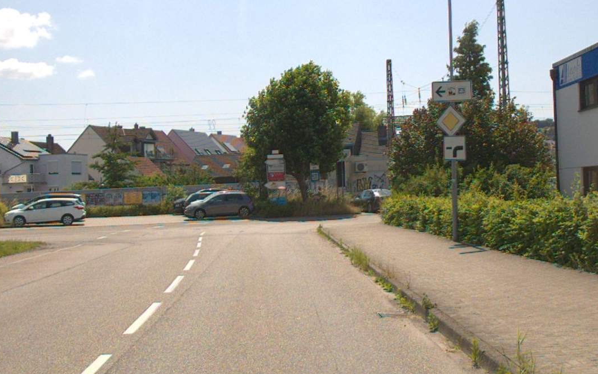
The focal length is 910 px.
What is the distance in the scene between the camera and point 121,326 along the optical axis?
10979 millimetres

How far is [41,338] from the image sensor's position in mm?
10598

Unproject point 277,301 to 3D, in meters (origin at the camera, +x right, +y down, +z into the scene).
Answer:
(-0.31, 1.58, 13.13)

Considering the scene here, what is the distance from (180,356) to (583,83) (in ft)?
88.2

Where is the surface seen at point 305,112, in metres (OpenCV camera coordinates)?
(0.39, -4.28, 54.75)

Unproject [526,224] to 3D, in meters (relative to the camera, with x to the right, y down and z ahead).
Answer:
(4.30, 0.67, 17.22)

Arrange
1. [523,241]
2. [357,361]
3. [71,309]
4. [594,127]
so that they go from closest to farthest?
[357,361] < [71,309] < [523,241] < [594,127]

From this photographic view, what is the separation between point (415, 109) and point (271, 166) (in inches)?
726

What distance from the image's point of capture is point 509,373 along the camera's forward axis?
23.4 ft

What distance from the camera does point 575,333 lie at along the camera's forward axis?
8.68 metres

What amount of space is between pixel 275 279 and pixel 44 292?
4.17m

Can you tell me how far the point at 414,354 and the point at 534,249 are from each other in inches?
343

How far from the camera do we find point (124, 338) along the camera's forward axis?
1002cm

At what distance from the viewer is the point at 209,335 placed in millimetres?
9994

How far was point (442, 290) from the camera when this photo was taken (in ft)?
42.0

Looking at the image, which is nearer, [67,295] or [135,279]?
[67,295]

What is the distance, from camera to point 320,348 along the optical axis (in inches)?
362

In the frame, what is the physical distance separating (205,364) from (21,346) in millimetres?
2768

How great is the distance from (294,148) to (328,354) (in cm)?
4768

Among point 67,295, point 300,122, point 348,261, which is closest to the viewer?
point 67,295

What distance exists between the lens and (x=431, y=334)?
9.93 meters

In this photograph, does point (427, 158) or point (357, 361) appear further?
point (427, 158)

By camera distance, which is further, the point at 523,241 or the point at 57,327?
the point at 523,241
